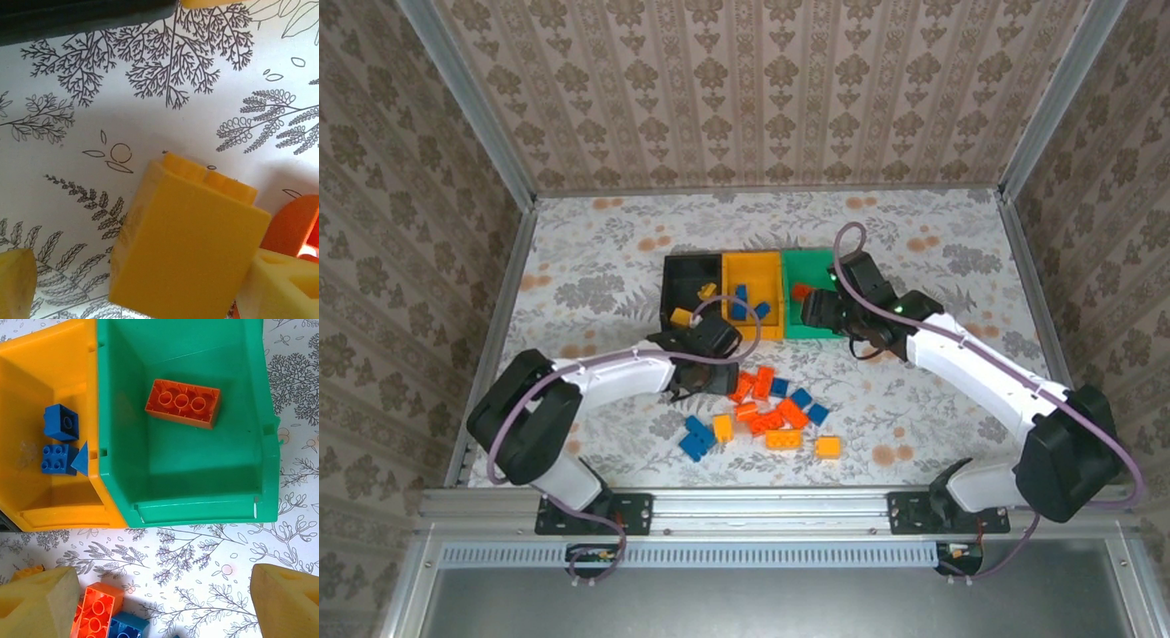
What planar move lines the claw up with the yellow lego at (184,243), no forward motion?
right: 1.3 cm, then up: 1.8 cm
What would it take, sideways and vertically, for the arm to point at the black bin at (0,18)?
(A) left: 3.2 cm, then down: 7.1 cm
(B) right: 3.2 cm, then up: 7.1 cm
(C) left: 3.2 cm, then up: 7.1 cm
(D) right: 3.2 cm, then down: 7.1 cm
C
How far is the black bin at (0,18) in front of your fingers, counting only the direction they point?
0.5 cm
